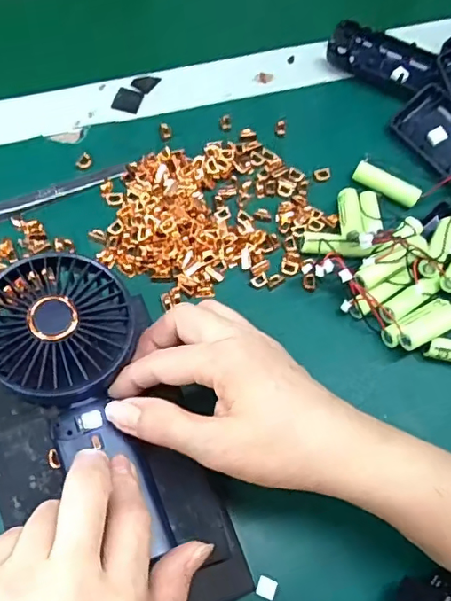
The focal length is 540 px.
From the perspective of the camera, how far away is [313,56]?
1.607 ft

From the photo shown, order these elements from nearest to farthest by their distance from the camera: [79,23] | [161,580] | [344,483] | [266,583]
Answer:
1. [161,580]
2. [344,483]
3. [266,583]
4. [79,23]

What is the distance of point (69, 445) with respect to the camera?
268 mm

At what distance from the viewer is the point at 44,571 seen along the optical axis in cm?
18.5

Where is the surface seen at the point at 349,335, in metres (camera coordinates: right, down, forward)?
(0.084, 0.026, 0.373)

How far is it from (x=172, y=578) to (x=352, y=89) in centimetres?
40.3

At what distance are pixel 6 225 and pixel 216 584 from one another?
0.895 feet

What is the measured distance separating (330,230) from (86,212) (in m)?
0.176

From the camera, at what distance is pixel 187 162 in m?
0.413

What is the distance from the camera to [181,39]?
1151 mm

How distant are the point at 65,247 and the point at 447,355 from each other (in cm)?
26.7

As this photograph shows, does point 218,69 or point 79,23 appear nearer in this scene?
point 218,69

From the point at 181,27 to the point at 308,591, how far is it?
110.3 cm

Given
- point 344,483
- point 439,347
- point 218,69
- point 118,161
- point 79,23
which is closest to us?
point 344,483

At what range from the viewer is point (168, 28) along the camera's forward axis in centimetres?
113.7

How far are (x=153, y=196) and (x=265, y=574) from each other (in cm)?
26.4

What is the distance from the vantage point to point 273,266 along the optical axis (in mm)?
387

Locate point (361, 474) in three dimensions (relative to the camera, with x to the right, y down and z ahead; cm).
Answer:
(6.6, 8.5, 25.4)

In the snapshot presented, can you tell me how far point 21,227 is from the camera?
0.377 meters

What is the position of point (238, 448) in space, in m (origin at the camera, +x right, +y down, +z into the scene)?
(0.006, 0.072, 0.248)

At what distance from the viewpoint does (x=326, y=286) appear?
38.7cm

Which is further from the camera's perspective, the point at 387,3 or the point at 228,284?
the point at 387,3

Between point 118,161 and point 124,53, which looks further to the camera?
point 124,53
